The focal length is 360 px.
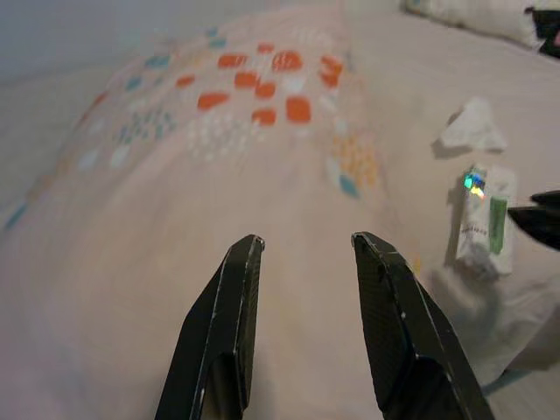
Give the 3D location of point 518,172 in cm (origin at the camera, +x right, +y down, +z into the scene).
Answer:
(27.5, -4.9, 39.9)

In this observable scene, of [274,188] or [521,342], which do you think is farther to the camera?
[521,342]

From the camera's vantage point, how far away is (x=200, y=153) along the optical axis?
0.266 metres

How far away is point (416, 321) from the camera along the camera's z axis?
7.2 centimetres

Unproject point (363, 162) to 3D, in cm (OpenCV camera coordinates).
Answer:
(7.3, -4.6, 30.7)

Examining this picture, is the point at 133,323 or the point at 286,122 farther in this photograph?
the point at 286,122

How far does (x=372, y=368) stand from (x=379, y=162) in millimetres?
264

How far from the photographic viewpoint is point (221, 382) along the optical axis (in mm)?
68

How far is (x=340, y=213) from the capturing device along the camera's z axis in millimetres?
242

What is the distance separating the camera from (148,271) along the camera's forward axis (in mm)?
211

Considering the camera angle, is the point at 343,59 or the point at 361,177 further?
the point at 343,59

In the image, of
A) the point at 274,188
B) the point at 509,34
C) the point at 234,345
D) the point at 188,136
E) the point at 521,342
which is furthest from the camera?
the point at 509,34

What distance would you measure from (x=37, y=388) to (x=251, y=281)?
0.585ft

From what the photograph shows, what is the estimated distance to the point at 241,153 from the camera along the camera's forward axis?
0.264m

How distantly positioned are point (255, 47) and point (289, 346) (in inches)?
12.82

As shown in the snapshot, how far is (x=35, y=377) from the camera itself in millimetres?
191

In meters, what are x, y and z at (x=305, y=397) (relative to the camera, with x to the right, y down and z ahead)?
(0.012, 0.090, 0.172)

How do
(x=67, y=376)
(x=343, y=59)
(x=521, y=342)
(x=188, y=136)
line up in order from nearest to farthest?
(x=67, y=376), (x=188, y=136), (x=521, y=342), (x=343, y=59)

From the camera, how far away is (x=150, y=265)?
0.213 m

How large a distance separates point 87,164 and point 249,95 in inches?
5.89

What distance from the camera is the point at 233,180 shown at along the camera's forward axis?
0.247 meters

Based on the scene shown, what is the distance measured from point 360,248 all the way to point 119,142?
25.7 centimetres

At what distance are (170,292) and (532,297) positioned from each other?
12.67 inches
